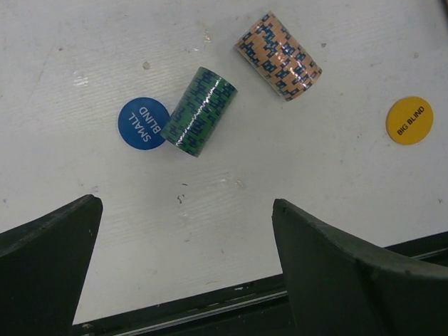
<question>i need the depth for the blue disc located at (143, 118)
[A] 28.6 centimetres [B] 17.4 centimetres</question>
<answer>[A]</answer>
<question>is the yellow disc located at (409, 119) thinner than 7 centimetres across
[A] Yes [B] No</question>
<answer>[A]</answer>
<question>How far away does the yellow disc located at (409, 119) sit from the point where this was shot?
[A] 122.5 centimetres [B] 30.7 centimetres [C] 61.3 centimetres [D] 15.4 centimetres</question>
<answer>[B]</answer>
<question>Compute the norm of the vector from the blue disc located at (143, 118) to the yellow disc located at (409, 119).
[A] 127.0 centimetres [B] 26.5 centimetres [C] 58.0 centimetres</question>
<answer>[B]</answer>
